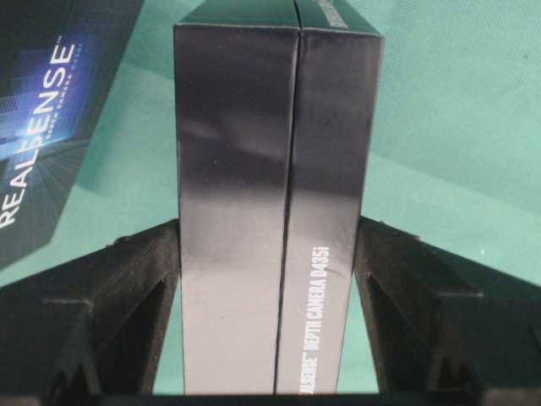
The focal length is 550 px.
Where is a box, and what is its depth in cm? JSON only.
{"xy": [235, 46], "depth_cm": 12.0}
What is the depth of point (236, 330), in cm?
16.2
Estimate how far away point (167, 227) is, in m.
0.14
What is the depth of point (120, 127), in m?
0.29
